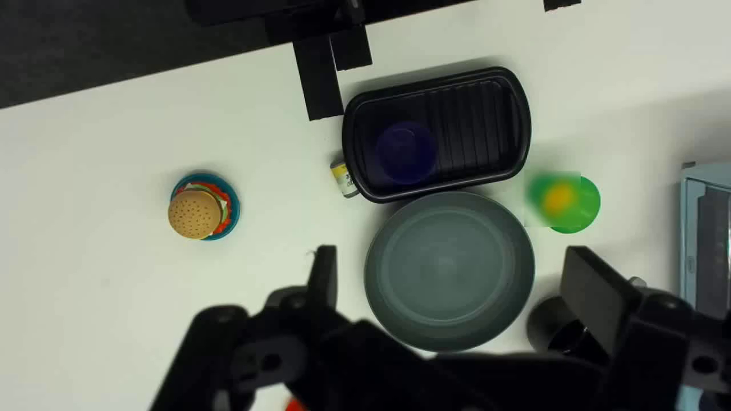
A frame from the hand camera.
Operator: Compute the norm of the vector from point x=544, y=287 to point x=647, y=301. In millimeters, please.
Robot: About 586 mm.
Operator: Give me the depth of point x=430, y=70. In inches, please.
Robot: 22.8 in or so.
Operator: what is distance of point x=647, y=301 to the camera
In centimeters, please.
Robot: Its depth is about 11.6 cm.
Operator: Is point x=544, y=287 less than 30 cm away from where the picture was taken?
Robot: No
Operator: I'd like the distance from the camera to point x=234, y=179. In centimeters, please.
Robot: Looks like 61.7 cm.
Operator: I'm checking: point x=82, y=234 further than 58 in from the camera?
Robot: No
